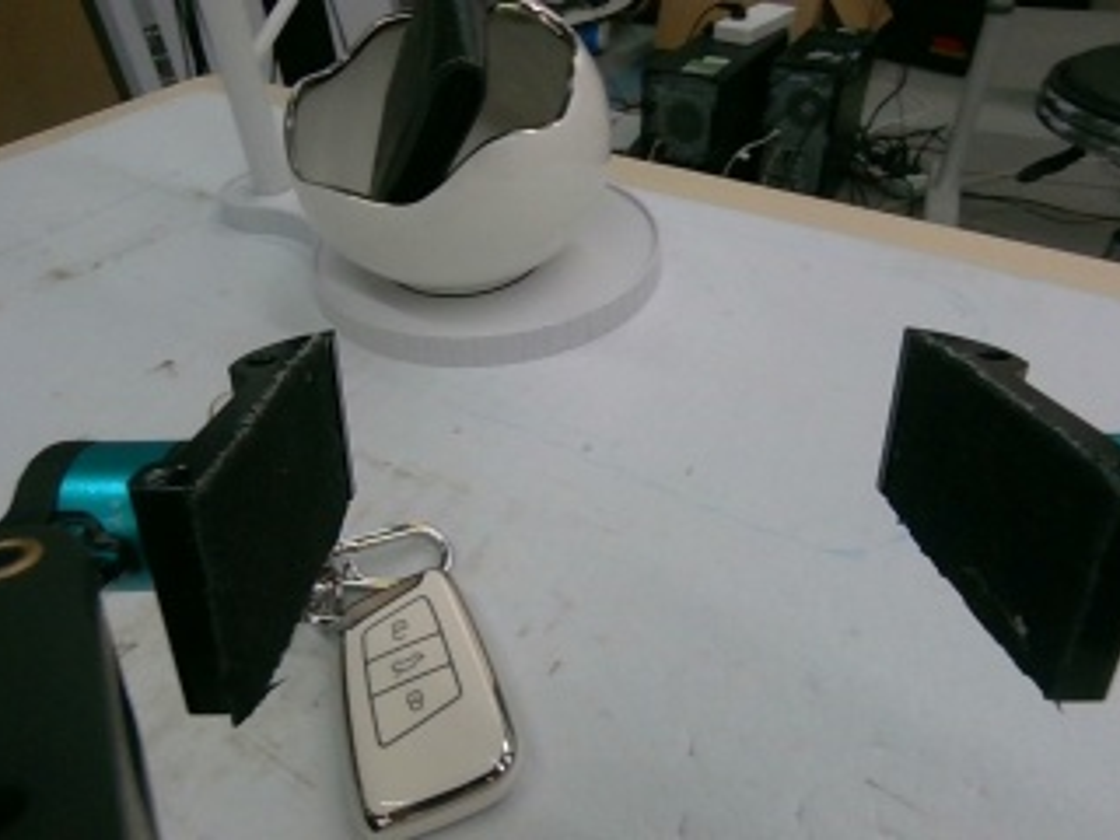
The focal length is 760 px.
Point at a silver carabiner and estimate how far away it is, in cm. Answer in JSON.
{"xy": [341, 579], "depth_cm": 22.3}
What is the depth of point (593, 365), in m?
0.311
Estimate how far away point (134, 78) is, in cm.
180.6
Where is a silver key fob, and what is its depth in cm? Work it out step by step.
Pixel: (425, 705)
Endpoints: (349, 720), (495, 684)
Apparent span = sqrt((495 - 349)**2 + (720 - 684)**2) = 150 px
Actual span ~ 3.7 cm
Distance from the camera = focal length * actual span / apparent span = 760 * 3.7 / 150 = 18.7 cm
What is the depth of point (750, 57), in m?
1.538
